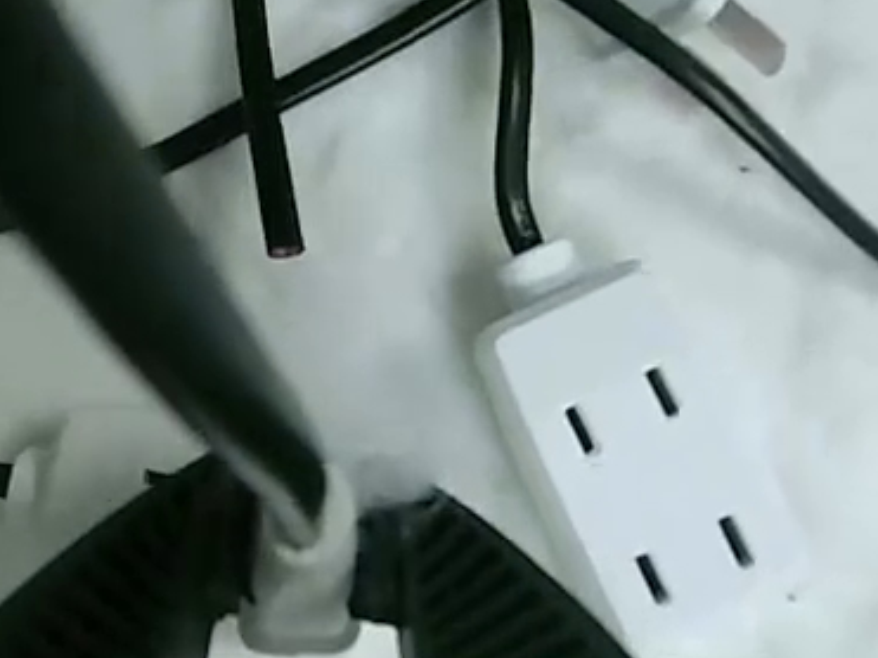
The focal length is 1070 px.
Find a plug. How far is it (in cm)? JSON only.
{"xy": [299, 607], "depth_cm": 12.4}
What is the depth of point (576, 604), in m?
0.106
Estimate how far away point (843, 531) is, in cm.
16.6
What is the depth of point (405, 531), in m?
0.122
